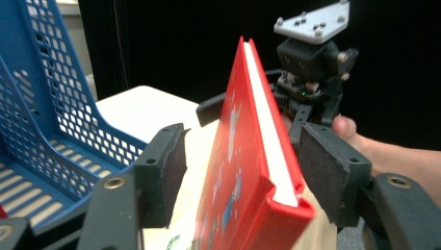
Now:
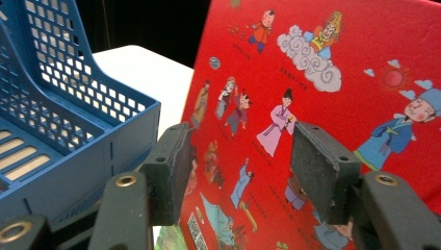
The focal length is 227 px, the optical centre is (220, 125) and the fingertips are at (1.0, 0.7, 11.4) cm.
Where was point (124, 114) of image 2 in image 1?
[127, 158]
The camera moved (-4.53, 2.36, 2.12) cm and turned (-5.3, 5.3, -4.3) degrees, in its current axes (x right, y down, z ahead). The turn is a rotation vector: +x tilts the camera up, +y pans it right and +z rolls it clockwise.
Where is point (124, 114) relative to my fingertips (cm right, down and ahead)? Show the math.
Same point in image 1: (127, 158)
Lens distortion: small
Corrected for the turn = (127, 158) rotated by (5.3, -5.3, 4.3) degrees = (101, 130)
Disparity in x = 101 - 124 = -23 px
Pixels from centre = 101 - 220 = -119 px
Depth = (focal length * move right - pixels from centre * move ahead) / disparity = (227 * (-4.53) - (-119) * 2.12) / (-23) = (-1028.31 - (-252.28)) / (-23) = -776.03 / (-23) = 33.7 cm
Right of the camera ≈ -14.5 cm
Down from the camera ≈ -1.7 cm
From the fingertips = (right, down, depth) - fingertips = (-14.5, -1.7, 33.7) - (1.0, 0.7, 11.4) = (-15.5, -2.4, 22.3) cm
Between the fingers? no
